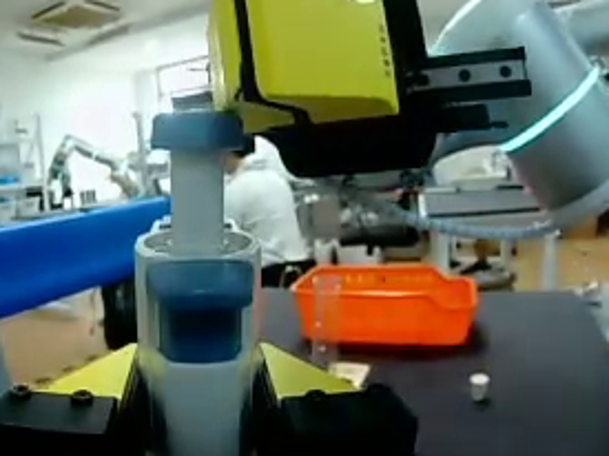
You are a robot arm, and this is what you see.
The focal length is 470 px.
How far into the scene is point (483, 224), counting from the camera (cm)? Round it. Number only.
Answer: 185
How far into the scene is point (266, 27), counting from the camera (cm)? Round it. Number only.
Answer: 7
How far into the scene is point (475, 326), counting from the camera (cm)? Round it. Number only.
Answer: 75
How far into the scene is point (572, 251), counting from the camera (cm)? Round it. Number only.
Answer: 380
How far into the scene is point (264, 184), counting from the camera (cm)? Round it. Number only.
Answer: 210
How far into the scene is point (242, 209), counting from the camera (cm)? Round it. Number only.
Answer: 210
